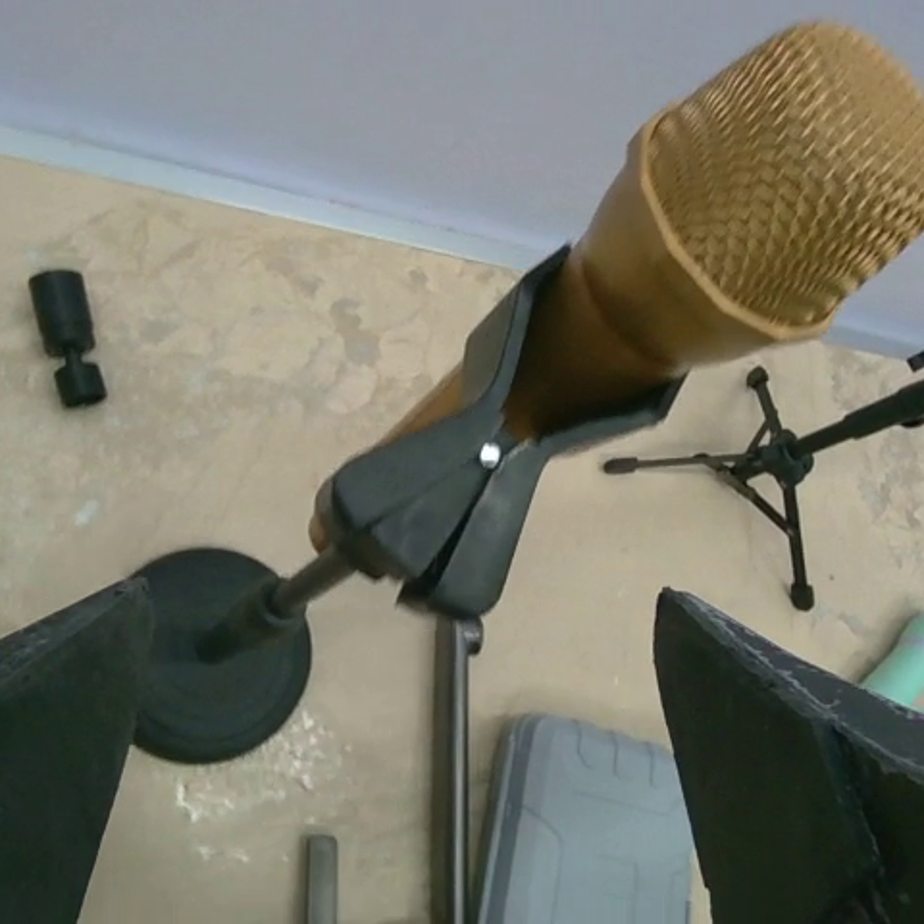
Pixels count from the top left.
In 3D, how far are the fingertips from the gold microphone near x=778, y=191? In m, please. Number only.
0.09

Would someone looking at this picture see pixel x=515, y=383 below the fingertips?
no

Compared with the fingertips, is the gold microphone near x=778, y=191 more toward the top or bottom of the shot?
top

